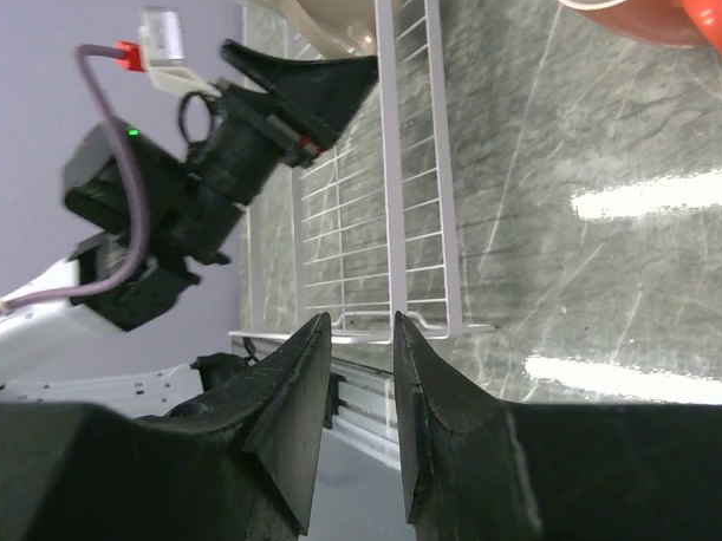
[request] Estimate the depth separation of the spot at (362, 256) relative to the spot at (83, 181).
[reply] 23.9 centimetres
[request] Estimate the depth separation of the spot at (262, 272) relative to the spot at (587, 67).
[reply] 47.9 centimetres
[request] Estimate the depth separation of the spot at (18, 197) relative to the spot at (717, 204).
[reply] 47.5 centimetres
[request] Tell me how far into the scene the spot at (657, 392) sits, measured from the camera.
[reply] 27.0 centimetres
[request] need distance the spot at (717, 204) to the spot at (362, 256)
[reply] 35.2 centimetres
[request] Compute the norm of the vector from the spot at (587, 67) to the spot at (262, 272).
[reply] 59.3 centimetres
